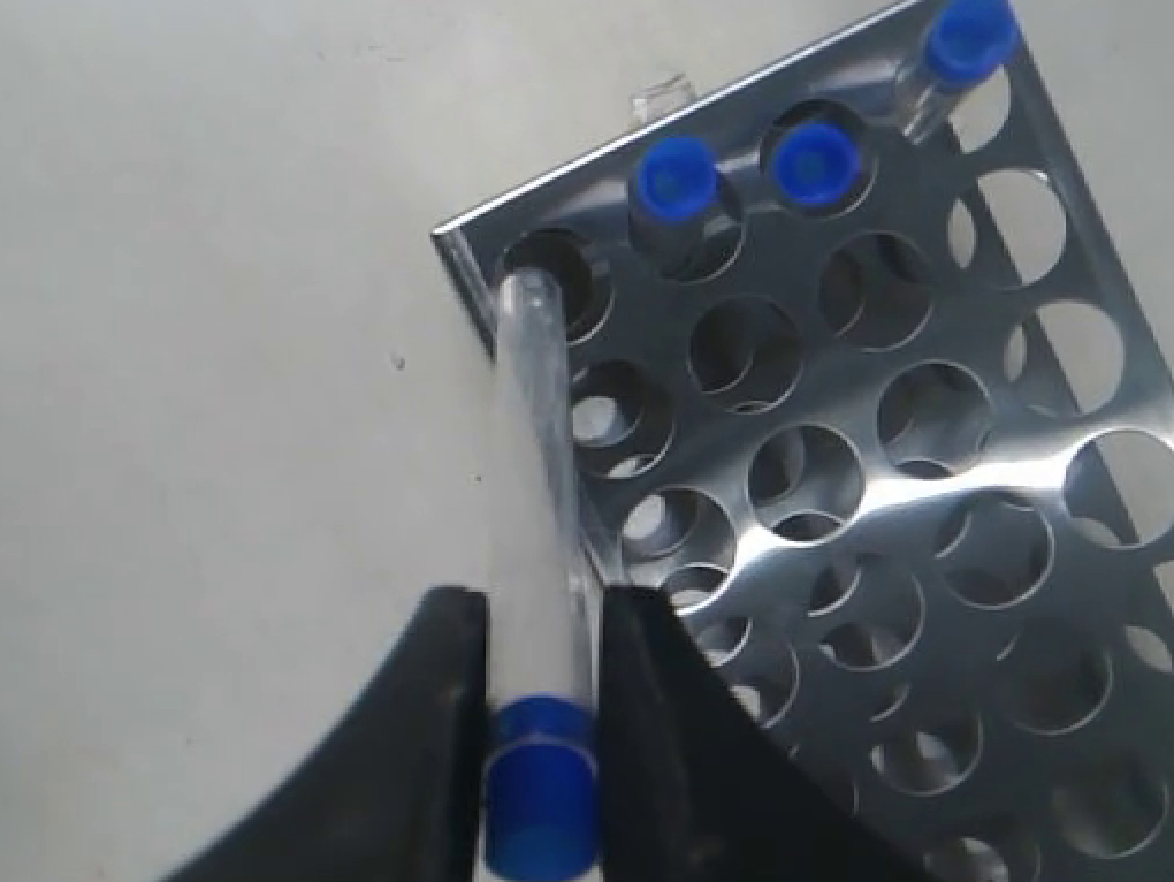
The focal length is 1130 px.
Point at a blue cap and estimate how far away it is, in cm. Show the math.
Position in the image: (977, 33)
Opposite edges: (943, 10), (999, 65)
Size in the image = sqrt((999 - 943)^2 + (65 - 10)^2) = 78 px
Actual size ≈ 1.1 cm
Depth = focal length * actual size / size in the image = 1130 * 1.1 / 78 = 15.9 cm
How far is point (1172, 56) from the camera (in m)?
0.293
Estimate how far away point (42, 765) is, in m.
0.280
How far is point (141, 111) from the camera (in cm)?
27.6
